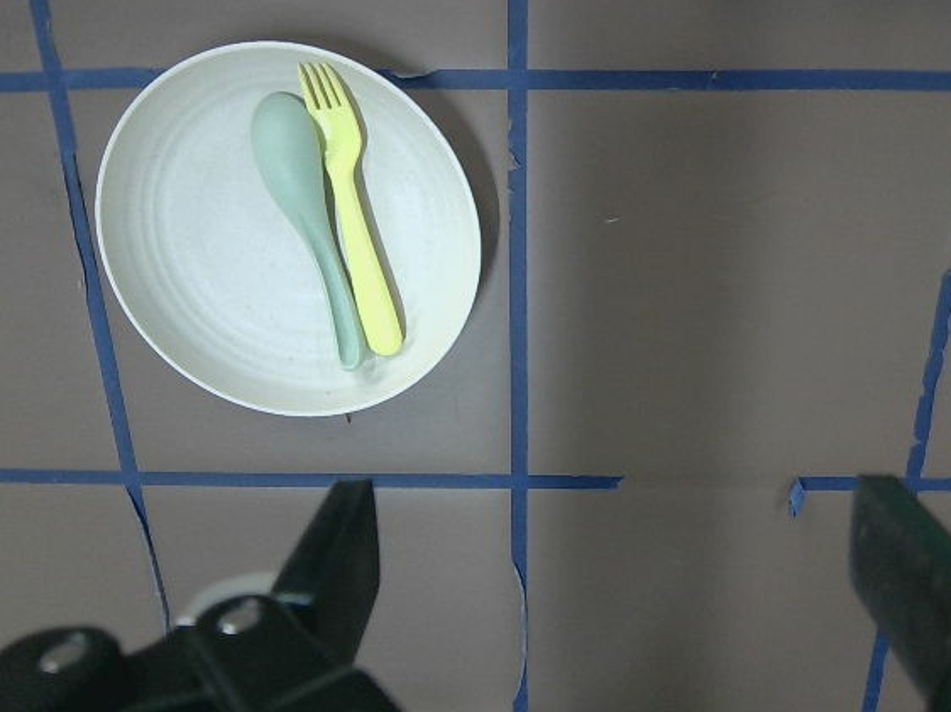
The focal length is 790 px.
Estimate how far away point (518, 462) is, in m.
0.482
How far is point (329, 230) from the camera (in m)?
0.421
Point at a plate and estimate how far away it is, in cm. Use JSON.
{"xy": [193, 257], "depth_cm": 43.5}
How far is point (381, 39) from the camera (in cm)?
40.2
